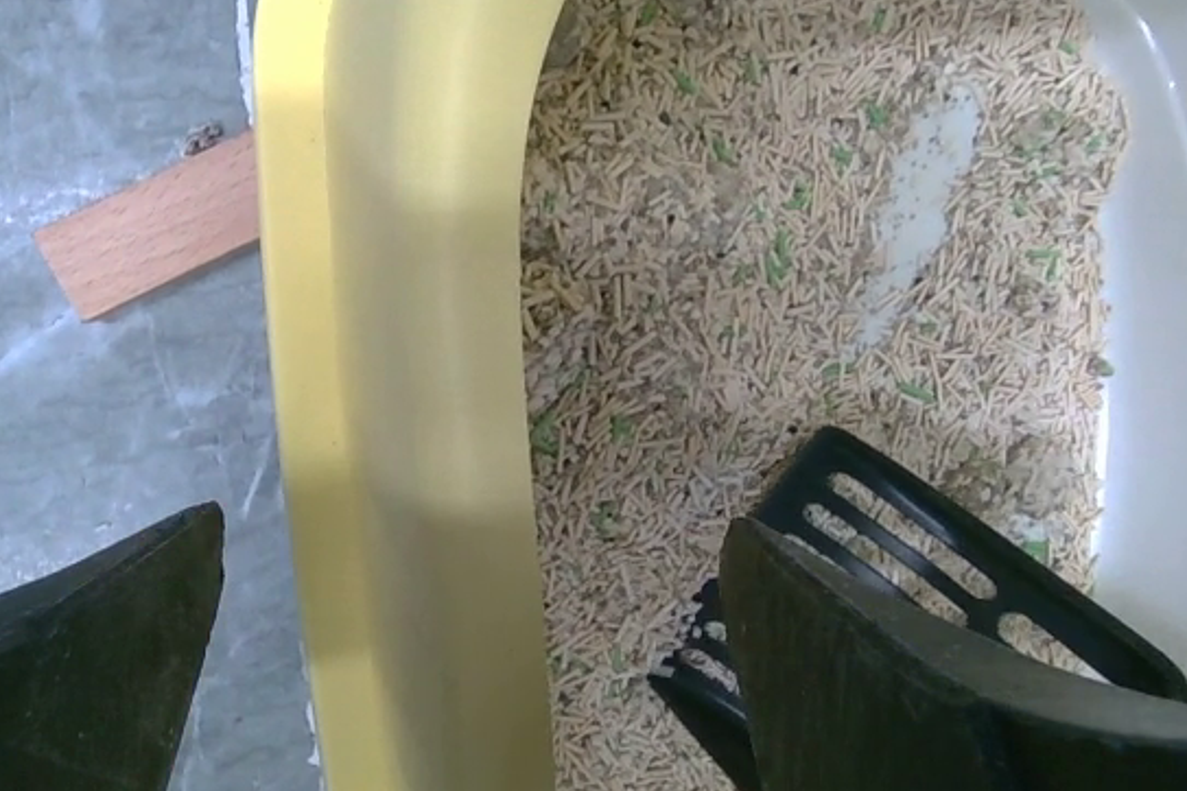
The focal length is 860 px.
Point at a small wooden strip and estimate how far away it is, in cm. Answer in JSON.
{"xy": [147, 230], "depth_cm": 21.9}
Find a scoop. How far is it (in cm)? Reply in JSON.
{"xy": [912, 556], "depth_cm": 24.7}
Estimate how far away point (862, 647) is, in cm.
9.0
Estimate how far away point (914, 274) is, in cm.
26.1
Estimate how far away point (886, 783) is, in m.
0.084
